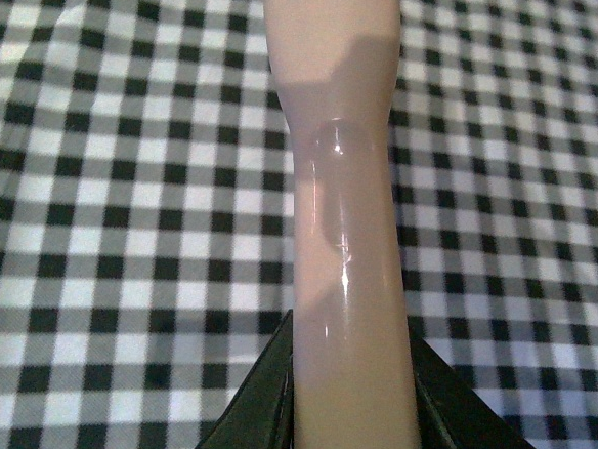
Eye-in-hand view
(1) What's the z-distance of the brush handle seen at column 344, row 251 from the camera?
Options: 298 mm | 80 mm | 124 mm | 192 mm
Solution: 80 mm
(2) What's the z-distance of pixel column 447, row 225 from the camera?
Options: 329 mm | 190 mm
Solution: 190 mm
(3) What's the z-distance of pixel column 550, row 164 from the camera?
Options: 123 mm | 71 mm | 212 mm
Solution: 212 mm
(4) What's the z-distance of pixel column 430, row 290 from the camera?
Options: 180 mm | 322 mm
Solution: 180 mm
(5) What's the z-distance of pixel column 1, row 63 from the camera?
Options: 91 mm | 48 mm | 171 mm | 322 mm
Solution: 171 mm
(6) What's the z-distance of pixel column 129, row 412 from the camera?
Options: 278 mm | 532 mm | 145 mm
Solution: 145 mm
